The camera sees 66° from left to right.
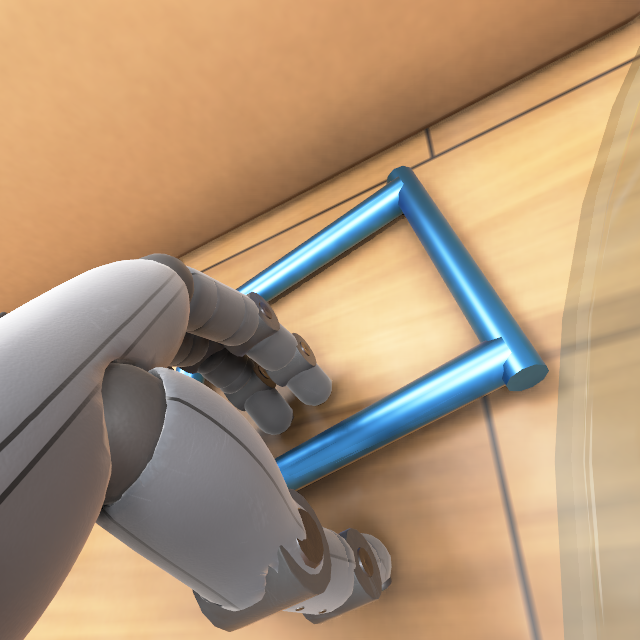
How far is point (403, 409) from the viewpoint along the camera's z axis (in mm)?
163

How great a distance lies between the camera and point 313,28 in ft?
0.685

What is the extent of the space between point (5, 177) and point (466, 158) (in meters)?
0.248

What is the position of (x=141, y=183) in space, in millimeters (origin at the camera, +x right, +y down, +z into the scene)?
(-101, -78, 277)

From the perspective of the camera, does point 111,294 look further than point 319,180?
No

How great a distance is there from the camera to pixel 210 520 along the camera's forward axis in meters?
0.086

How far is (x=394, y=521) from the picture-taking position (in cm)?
16.3

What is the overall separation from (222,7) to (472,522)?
21.7cm

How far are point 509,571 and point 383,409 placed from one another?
0.194 ft

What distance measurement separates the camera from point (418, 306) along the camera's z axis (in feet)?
0.657

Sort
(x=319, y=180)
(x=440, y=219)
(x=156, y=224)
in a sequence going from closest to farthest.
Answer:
(x=440, y=219)
(x=319, y=180)
(x=156, y=224)

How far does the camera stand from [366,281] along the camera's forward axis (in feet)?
0.734

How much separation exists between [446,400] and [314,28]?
165 mm

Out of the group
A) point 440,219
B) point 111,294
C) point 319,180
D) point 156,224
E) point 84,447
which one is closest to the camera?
point 84,447

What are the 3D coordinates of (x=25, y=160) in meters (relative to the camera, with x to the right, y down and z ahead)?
(-0.159, -0.086, 0.264)

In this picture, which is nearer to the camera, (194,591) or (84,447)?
(84,447)

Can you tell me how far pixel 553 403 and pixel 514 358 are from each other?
0.019 metres

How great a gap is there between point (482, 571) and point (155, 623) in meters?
0.136

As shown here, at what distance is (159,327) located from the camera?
104 mm

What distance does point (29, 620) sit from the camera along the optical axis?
0.061 m

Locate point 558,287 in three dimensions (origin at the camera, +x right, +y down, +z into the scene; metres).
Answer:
(0.083, -0.011, 0.170)

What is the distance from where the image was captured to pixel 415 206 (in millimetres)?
208

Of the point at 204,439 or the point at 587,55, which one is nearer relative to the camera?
the point at 204,439
